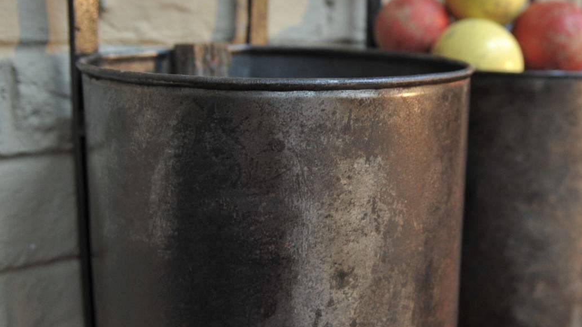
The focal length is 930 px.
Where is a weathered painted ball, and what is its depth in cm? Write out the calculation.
Pixel: (481, 45)
Endpoints: (441, 35), (524, 59)
Size in the image = √((524 − 441)² + (59 − 35)²) = 86 px
Real size ≈ 6.8 cm
Depth = focal length × real size / size in the image = 930 × 6.8 / 86 = 73.5 cm
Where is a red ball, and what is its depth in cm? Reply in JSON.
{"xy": [555, 36], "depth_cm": 76.2}
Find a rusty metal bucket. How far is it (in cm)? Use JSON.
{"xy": [257, 233], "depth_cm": 50.4}
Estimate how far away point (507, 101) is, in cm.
71.9
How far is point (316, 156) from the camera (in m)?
0.501
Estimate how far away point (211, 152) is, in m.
0.499
